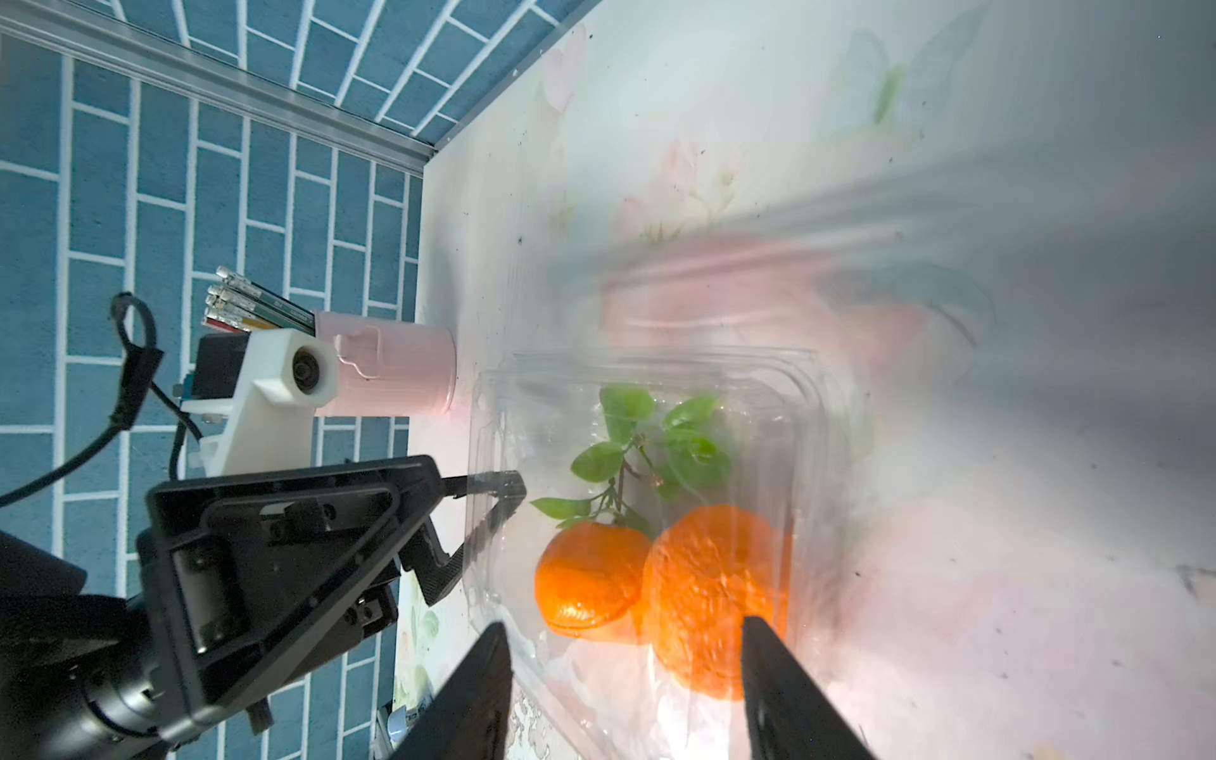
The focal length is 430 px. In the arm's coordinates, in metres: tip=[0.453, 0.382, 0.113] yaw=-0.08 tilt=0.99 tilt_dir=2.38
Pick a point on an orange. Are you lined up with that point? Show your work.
Orange: pixel (711, 581)
Spot straight below the gripper: (818, 559)
Error right in the image: about -0.009 m
Error up in the image: about 0.001 m
Image right, in the arm's axes = (cos(yaw), sin(yaw)) = (cos(-0.08), sin(-0.08)) = (0.997, -0.080)
Image up, in the arm's axes = (-sin(yaw), cos(yaw)) = (0.080, 0.997)
Move = error right * image right + error up * image up = -0.009 * (0.997, -0.080) + 0.001 * (0.080, 0.997) = (-0.009, 0.002) m
Target = tip + move = (0.453, 0.382) + (-0.009, 0.002) = (0.444, 0.384) m
Length of the move = sqrt((-0.009)^2 + 0.002^2) = 0.009 m
Lined up (within 0.02 m)? 0.009 < 0.02, so yes
